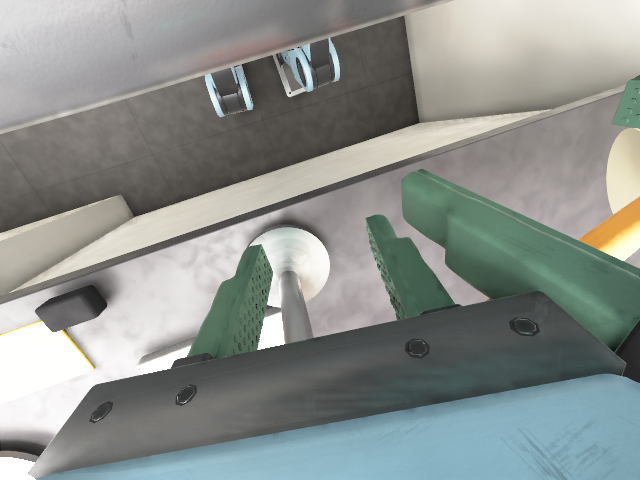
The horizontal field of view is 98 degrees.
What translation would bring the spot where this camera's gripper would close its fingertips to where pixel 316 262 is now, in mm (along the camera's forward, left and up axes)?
(189, 3, -24)

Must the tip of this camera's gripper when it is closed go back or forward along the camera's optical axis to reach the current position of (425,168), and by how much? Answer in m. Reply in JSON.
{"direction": "forward", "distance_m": 0.214}

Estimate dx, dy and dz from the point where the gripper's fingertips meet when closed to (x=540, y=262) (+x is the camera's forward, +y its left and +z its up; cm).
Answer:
(-9.2, -4.9, -0.1)

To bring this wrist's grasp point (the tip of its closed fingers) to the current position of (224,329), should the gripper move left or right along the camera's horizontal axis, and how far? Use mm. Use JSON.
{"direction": "left", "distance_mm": 32}

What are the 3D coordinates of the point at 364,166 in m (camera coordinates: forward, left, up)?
(0.700, -0.112, 0.184)

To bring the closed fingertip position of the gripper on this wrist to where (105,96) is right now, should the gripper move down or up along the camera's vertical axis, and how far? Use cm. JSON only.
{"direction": "up", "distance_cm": 2.7}

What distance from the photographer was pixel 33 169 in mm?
1030

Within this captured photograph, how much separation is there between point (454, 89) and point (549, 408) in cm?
115.0

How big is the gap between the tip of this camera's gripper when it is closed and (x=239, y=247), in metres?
0.23

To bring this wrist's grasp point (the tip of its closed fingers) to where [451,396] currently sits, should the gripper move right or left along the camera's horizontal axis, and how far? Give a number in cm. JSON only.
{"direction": "right", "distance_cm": 2.3}

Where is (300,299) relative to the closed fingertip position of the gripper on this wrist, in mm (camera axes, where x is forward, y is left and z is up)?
(112, 17, -53)

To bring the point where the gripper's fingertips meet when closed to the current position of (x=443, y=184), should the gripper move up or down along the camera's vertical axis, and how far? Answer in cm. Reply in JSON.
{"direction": "up", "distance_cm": 2.2}

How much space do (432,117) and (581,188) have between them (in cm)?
82.5

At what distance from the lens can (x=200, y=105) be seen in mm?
1060

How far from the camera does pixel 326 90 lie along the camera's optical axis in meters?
1.12

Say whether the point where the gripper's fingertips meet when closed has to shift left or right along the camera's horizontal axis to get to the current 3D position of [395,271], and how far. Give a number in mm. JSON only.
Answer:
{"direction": "right", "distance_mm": 29}

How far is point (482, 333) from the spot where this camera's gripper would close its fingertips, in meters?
0.10

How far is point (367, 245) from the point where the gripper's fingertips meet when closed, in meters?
0.25

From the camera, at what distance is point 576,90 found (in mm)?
605

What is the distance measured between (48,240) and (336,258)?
0.79 meters
